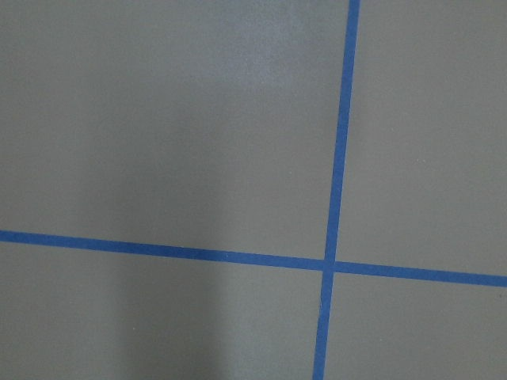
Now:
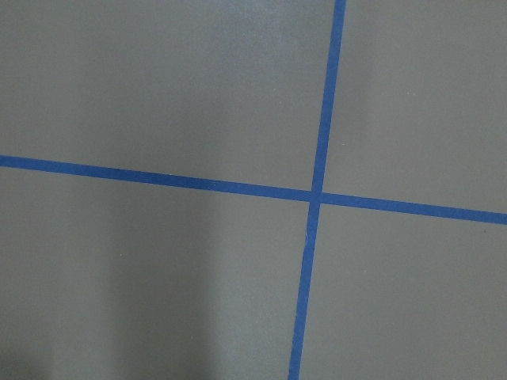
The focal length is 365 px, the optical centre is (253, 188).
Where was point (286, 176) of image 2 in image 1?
[298, 246]
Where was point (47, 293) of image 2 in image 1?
[60, 369]
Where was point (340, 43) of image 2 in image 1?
[349, 112]
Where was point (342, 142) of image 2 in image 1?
[354, 210]
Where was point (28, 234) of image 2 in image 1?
[41, 310]
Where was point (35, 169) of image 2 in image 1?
[47, 244]
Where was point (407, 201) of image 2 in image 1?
[421, 268]
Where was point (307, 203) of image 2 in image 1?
[321, 272]
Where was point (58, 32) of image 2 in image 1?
[68, 109]
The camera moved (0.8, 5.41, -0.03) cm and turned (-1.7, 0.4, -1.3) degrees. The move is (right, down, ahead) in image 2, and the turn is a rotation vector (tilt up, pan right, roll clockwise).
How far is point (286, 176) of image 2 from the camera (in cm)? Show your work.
In image 1: (298, 246)
Lens distortion: small
Corrected for the turn = (298, 246) rotated by (1.7, -0.4, 1.3) degrees = (294, 236)
Disparity in y = 236 - 176 = 60 px
Pixels from centre = 236 - 188 = 48 px
Depth = (focal length * move down - pixels from centre * move ahead) / disparity = (365 * 5.41 - 48 * (-0.03)) / 60 = (1974.65 - (-1.44)) / 60 = 1976.09 / 60 = 32.9 cm
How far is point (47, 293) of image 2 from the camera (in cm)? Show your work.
In image 1: (60, 369)
Lens distortion: small
Corrected for the turn = (60, 369) rotated by (1.7, -0.4, 1.3) degrees = (56, 352)
Disparity in y = 352 - 293 = 59 px
Pixels from centre = 352 - 188 = 164 px
Depth = (focal length * move down - pixels from centre * move ahead) / disparity = (365 * 5.41 - 164 * (-0.03)) / 59 = (1974.65 - (-4.92)) / 59 = 1979.57 / 59 = 33.6 cm
